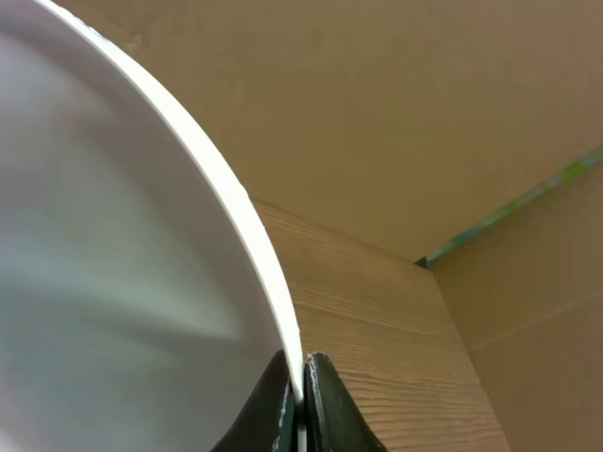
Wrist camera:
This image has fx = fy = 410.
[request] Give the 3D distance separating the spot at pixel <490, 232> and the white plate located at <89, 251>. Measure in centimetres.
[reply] 77.7 cm.
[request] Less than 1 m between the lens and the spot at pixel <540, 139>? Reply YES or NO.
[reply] YES.
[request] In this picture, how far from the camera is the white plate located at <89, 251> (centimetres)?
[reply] 11.7 cm.
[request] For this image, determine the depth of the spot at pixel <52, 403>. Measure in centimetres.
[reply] 14.1 cm.
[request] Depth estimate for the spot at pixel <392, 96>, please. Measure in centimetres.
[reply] 50.0 cm.
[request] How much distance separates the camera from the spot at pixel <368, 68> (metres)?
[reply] 0.467 m.
